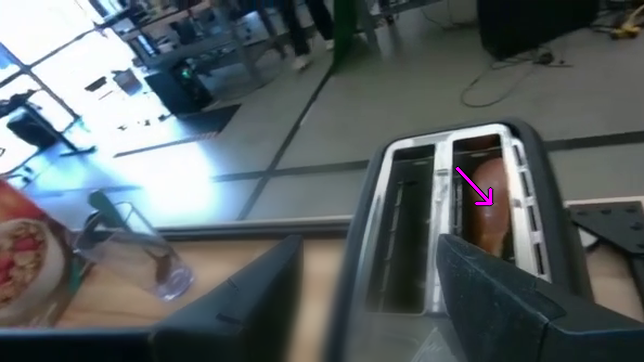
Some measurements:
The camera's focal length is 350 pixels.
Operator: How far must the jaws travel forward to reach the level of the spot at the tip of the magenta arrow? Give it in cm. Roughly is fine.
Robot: 10 cm.
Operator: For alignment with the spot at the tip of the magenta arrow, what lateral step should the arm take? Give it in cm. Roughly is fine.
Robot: 8 cm right.
